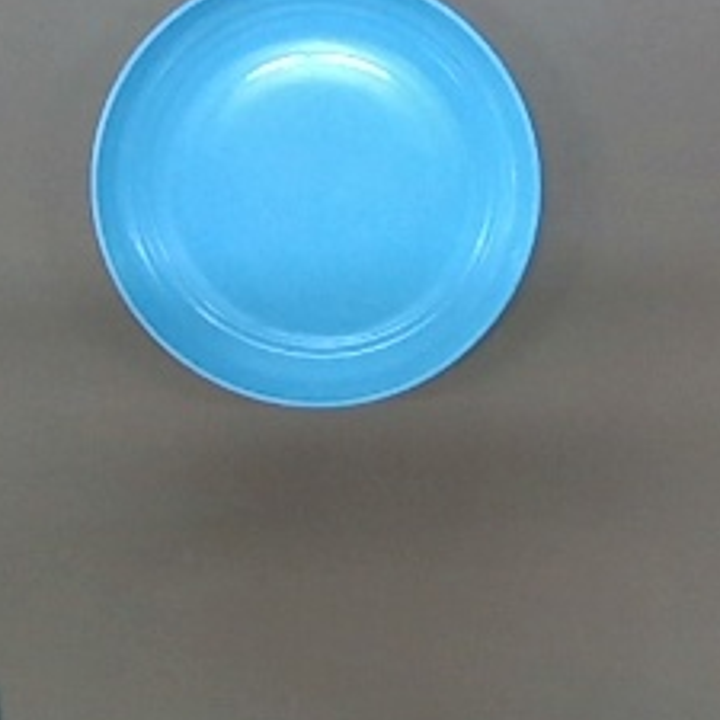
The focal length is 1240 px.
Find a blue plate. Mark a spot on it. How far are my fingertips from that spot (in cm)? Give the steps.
Where the fingertips would meet: pixel (370, 706), depth ~ 16.4 cm
Blue plate: pixel (318, 184), depth ~ 56.7 cm
Ahead = object depth - fingertip depth = 56.7 - 16.4 = 40.3 cm
Right of the fingertips ~ -4.9 cm
Down from the fingertips ~ -8.7 cm
Distance = sqrt(ahead**2 + right**2 + down**2) = sqrt(40.3**2 + (-4.9)**2 + (-8.7)**2) = 41.5 cm
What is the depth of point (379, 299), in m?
0.58
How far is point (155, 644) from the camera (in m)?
0.61
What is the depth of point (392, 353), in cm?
57.4
